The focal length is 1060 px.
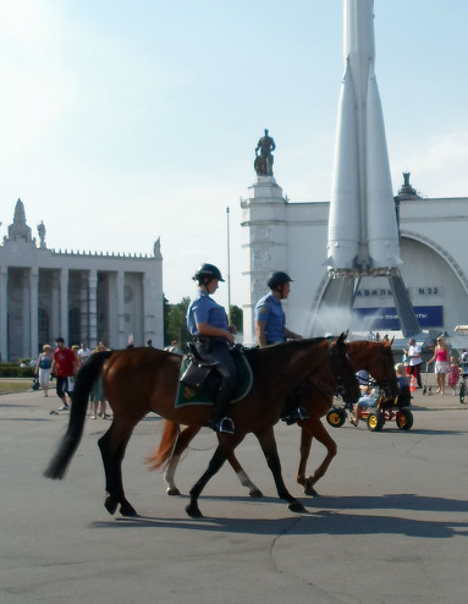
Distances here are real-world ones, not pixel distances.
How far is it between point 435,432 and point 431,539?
10367 mm

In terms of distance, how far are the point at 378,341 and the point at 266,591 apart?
474 cm

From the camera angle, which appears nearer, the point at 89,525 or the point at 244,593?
the point at 244,593

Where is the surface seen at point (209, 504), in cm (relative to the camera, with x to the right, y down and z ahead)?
(-22, 190, 1016)

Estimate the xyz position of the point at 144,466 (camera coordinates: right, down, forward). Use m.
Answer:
(-1.12, 2.07, 13.62)

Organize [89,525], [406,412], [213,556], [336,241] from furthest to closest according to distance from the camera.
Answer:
1. [336,241]
2. [406,412]
3. [89,525]
4. [213,556]

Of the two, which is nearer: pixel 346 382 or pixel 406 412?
pixel 346 382

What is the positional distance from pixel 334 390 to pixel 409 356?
24402 mm

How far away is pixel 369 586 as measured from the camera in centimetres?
655

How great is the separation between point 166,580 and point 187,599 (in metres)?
0.55

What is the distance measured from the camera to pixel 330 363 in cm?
1015

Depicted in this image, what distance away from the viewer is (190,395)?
9.59 m

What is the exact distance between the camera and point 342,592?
6.42 meters

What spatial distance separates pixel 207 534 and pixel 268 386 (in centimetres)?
162

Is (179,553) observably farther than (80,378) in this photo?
No

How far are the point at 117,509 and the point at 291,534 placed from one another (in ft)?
7.27

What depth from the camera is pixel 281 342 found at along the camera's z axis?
10.1m

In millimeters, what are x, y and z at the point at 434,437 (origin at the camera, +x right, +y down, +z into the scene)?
(3221, 2168, 17077)

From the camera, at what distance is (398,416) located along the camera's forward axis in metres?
19.2

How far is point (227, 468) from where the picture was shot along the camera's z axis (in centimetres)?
1326

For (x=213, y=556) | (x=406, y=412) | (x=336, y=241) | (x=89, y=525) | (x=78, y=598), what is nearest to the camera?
(x=78, y=598)

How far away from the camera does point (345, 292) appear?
67.2m

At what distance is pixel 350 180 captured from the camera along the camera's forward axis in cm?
5846
